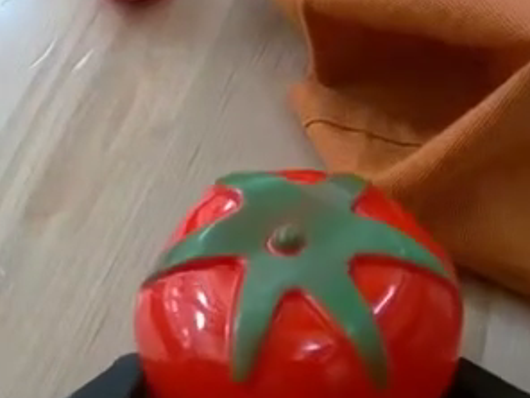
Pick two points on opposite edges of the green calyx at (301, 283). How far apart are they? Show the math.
True span ≈ 3.3 cm
Endpoints: (234, 212), (388, 374)
Apparent span = √((388 − 234)² + (374 − 212)²) = 224 px
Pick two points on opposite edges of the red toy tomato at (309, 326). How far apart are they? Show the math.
True span ≈ 4.8 cm
Endpoints: (135, 326), (461, 326)
Apparent span = 461 − 135 = 326 px
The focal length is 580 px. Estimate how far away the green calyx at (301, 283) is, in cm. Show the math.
Distance = focal length × true span ÷ apparent span = 580 × 3.3 ÷ 224 = 8.5 cm
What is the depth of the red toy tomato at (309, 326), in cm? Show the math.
Distance = focal length × true span ÷ apparent span = 580 × 4.8 ÷ 326 = 8.5 cm
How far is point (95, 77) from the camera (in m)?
0.162
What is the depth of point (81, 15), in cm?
17.3
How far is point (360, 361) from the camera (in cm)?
7.5
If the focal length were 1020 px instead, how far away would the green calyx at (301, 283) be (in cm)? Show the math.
Distance = focal length × true span ÷ apparent span = 1020 × 3.3 ÷ 224 = 15.0 cm
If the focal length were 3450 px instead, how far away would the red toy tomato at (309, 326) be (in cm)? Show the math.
Distance = focal length × true span ÷ apparent span = 3450 × 4.8 ÷ 326 = 50.8 cm
